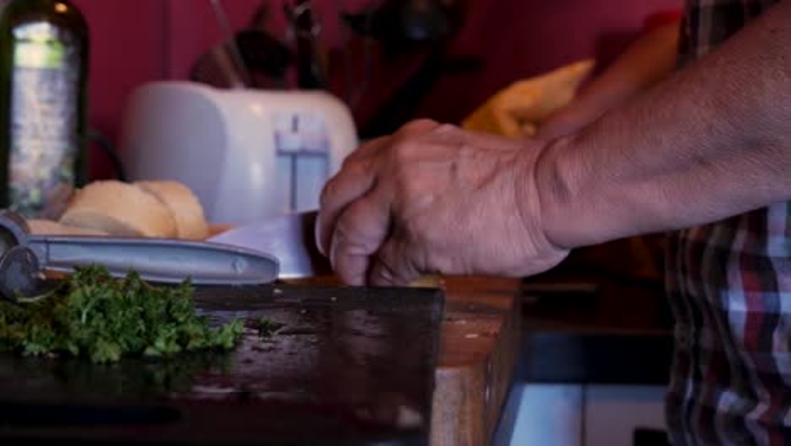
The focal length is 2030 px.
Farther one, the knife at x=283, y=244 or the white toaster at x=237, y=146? The white toaster.
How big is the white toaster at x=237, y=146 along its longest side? 0.24 meters.
